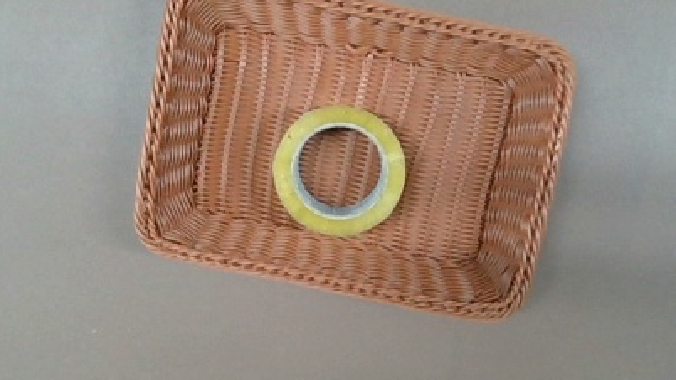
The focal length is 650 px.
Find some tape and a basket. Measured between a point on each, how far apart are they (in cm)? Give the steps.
Tape: pixel (338, 168), depth ≈ 61.0 cm
Basket: pixel (535, 175), depth ≈ 55.5 cm
Difference across the image ≈ 16.8 cm
Depth difference = 61.0 - 55.5 = 5.5 cm
Straight-line distance = √(difference across the image² + depth difference²) = √(16.8² + 5.5²) = 17.7 cm
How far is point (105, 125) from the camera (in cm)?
60.9
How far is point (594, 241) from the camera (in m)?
0.62
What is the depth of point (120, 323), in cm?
62.8
